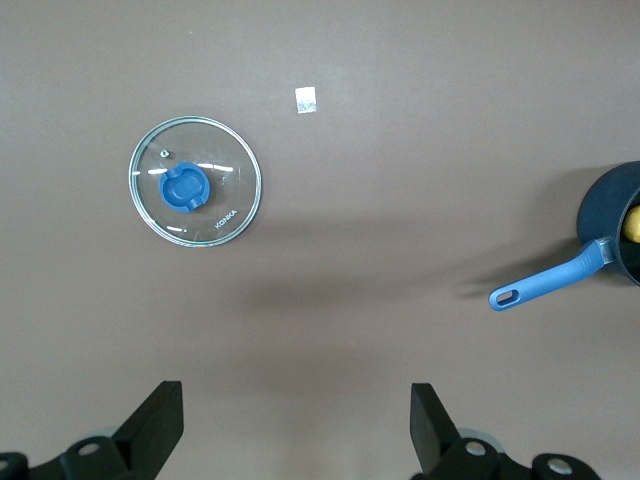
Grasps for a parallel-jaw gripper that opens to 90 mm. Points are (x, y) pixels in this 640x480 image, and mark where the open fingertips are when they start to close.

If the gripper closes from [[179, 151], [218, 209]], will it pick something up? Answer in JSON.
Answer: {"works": true}

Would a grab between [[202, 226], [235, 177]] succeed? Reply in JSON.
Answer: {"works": false, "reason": "slips"}

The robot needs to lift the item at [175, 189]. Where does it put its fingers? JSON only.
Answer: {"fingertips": [[180, 155], [202, 214]]}

